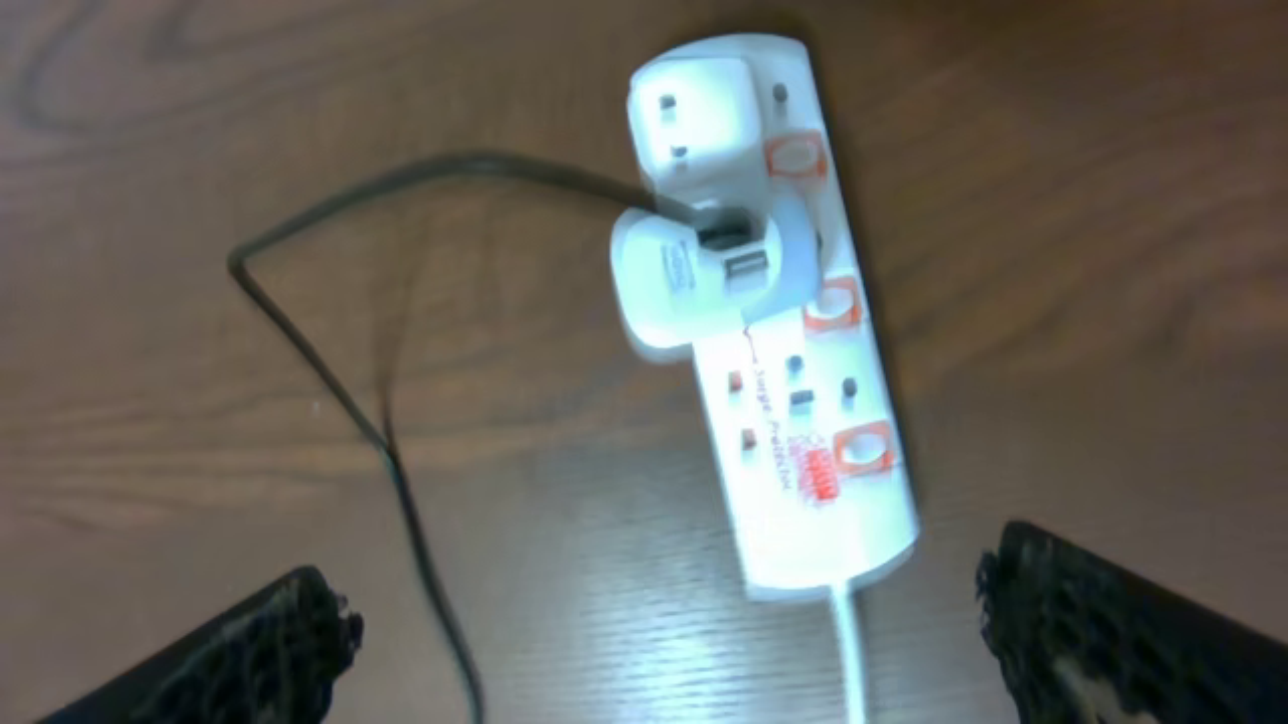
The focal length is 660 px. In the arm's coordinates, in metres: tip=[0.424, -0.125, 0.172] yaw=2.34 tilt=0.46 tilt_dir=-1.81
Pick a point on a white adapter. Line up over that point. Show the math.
White adapter: pixel (705, 284)
Going straight down, the gripper lands at: (748, 436)
Offset right in the picture ≈ -0.011 m
Offset up in the picture ≈ 0.054 m
Picture right, in the arm's axes = (cos(yaw), sin(yaw)) = (cos(2.34), sin(2.34)) = (-0.696, 0.718)
Picture up, in the arm's axes = (-sin(yaw), cos(yaw)) = (-0.718, -0.696)
Move = offset right × picture right + offset up × picture up = -0.011 × (-0.696, 0.718) + 0.054 × (-0.718, -0.696) = (-0.031, -0.045) m
Goal = tip + move = (0.424, -0.125) + (-0.031, -0.045) = (0.393, -0.170) m
Distance to move = √((-0.031)² + (-0.045)²) = 0.055 m
Lined up before the move (within 0.02 m)? 0.055 ≥ 0.02, so no
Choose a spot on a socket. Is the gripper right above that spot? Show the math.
Socket: pixel (795, 393)
Going straight down, the gripper lands at: (748, 436)
Offset right in the picture ≈ 0.017 m
Offset up in the picture ≈ 0.017 m
Picture right, in the arm's axes = (cos(yaw), sin(yaw)) = (cos(2.34), sin(2.34)) = (-0.696, 0.718)
Picture up, in the arm's axes = (-sin(yaw), cos(yaw)) = (-0.718, -0.696)
Move = offset right × picture right + offset up × picture up = 0.017 × (-0.696, 0.718) + 0.017 × (-0.718, -0.696) = (-0.024, 0.000) m
Goal = tip + move = (0.424, -0.125) + (-0.024, 0.000) = (0.400, -0.125) m
Distance to move = √((-0.024)² + 0.000²) = 0.024 m
Lined up (within 0.02 m)? 0.024 ≥ 0.02, so no
